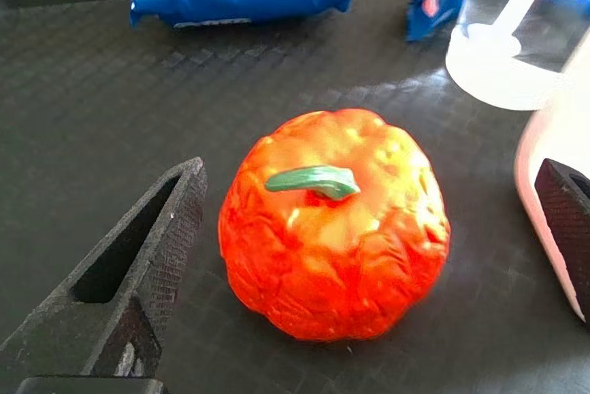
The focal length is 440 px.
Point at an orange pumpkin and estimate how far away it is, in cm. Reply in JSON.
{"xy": [335, 224], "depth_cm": 12.4}
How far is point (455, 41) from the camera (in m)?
0.24
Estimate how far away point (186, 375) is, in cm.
14.9
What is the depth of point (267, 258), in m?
0.13
